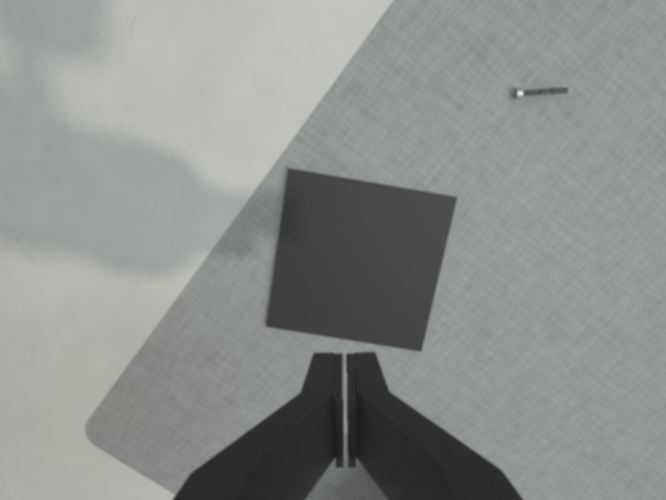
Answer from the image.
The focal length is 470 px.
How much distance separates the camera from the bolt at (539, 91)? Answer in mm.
225
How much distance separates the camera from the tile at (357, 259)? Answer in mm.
250
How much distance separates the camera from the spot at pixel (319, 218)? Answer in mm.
245
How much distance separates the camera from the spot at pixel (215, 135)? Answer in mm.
239
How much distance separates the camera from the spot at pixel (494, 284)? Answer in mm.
255
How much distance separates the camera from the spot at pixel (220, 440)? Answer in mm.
284
